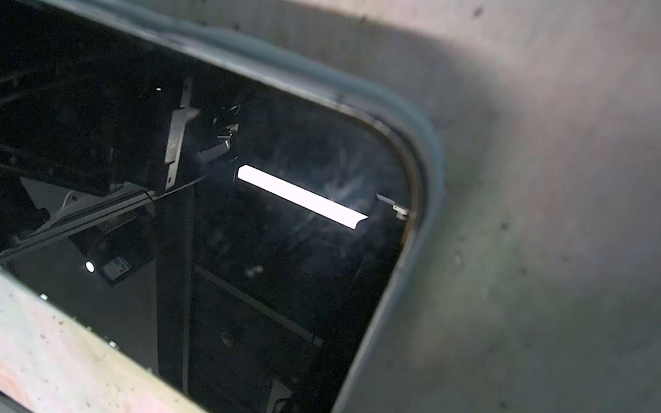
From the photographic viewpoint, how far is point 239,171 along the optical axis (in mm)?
73

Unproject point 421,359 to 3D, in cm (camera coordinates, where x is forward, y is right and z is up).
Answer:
(7.8, 1.8, -3.0)

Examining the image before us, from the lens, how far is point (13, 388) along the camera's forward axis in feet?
0.436

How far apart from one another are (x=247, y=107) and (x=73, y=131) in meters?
0.046

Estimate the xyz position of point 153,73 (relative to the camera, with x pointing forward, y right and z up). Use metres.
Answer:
(0.072, -0.036, 0.025)

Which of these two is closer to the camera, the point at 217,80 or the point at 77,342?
the point at 217,80

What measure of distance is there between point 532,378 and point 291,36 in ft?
0.243

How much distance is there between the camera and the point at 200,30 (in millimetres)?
70

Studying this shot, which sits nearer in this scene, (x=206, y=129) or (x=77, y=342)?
(x=206, y=129)

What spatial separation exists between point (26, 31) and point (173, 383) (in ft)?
0.299

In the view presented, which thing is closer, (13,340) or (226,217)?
(226,217)

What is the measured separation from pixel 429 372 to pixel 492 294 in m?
0.021

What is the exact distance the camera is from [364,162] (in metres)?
0.066

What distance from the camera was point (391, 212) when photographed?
0.223 feet

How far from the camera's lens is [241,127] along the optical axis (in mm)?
71

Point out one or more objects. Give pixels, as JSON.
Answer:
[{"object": "pale grey-blue phone case", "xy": [427, 164]}]

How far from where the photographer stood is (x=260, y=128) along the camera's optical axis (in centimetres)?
7.0

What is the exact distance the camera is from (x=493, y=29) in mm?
59
